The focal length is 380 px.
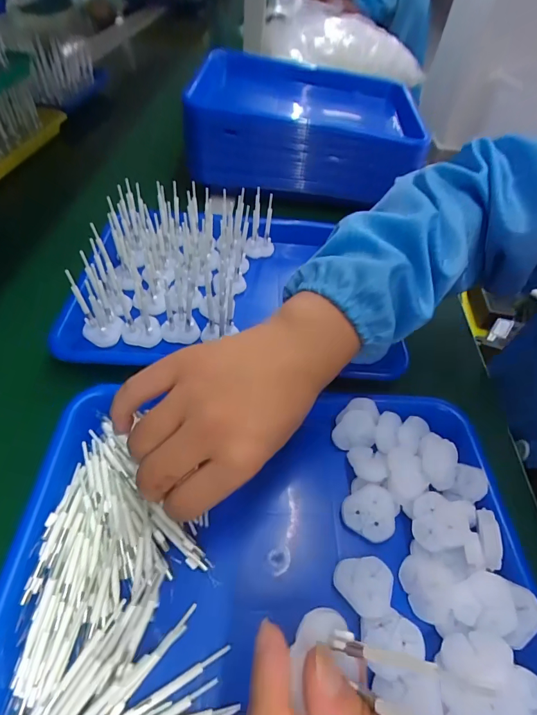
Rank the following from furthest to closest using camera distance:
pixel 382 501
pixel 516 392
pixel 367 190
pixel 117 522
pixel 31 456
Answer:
pixel 31 456 > pixel 367 190 > pixel 516 392 > pixel 382 501 > pixel 117 522

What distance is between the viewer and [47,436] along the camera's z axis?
707 mm

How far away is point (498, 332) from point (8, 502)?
0.915 m

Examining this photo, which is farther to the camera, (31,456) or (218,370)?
(31,456)

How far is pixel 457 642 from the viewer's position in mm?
232

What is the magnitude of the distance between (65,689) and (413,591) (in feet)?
0.681

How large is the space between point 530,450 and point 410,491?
0.133 m

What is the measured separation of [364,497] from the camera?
0.930 feet

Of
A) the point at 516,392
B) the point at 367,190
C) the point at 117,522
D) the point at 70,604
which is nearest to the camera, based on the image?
the point at 70,604

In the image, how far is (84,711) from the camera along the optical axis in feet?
0.658

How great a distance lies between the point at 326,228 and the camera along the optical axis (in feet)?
1.657

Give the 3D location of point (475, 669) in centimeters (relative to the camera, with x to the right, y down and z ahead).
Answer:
(12.0, 18.1, 22.2)

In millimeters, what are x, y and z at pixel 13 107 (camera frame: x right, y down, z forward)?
(-386, -378, 579)

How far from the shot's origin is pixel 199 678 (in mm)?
221

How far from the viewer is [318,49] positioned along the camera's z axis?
2.657 ft

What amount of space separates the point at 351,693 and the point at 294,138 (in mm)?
535

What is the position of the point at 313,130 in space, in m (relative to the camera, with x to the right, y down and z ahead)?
(0.057, -0.288, 0.486)

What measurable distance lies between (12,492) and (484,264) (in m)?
0.798

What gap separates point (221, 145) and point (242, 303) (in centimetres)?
23.5

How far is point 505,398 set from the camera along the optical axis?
37.0cm

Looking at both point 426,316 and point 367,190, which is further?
point 367,190

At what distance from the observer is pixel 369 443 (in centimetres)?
31.8
